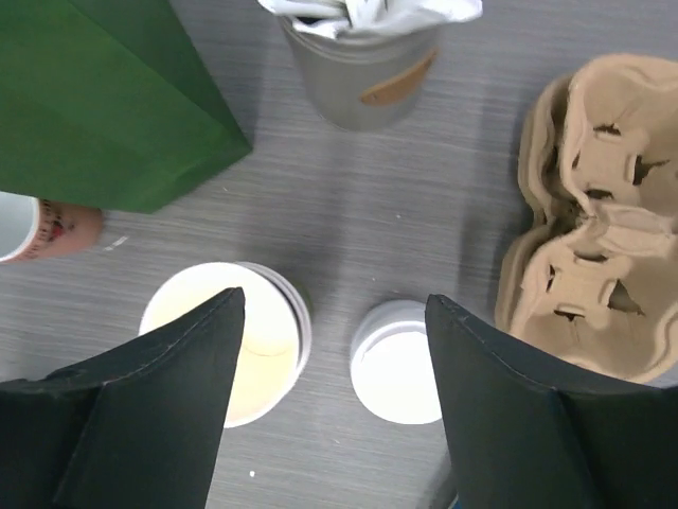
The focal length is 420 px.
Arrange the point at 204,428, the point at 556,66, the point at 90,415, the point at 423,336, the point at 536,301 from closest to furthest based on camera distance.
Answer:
the point at 90,415, the point at 204,428, the point at 536,301, the point at 423,336, the point at 556,66

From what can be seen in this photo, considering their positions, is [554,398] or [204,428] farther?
[204,428]

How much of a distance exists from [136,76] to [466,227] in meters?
0.264

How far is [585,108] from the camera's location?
10.50 inches

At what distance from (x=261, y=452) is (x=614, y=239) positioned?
0.320 meters

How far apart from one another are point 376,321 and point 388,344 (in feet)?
0.073

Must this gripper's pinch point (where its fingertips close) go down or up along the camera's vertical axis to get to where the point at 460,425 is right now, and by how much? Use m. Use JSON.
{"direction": "down", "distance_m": 0.027}

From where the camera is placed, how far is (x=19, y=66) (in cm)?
16.4

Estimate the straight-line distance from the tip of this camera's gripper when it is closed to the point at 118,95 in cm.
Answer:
15.9

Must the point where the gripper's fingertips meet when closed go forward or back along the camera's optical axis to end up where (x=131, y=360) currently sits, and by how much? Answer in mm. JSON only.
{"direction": "back", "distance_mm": 66}

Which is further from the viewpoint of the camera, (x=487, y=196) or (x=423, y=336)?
(x=487, y=196)

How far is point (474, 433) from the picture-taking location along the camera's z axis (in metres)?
0.097

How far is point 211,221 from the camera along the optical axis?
0.370 m

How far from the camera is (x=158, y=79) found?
0.212 metres

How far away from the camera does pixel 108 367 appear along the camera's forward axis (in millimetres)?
78

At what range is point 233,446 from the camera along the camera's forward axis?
366mm

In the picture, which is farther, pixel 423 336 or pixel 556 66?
pixel 556 66

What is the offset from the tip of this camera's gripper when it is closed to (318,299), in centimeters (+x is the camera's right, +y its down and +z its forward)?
(-1.7, 2.2, 21.2)

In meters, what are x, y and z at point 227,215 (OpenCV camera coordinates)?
(-0.101, -0.034, 0.369)

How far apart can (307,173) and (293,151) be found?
0.077ft

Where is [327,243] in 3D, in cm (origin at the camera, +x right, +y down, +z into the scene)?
(-1.1, -0.9, 36.2)

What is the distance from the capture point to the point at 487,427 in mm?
88

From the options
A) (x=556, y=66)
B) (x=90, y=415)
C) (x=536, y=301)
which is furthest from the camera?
(x=556, y=66)

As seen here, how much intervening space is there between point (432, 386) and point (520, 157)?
18.4cm

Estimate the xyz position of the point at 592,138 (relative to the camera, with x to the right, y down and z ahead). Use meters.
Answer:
(0.175, -0.080, 0.286)

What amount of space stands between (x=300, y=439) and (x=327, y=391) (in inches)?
1.93

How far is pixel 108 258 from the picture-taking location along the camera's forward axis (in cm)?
37.7
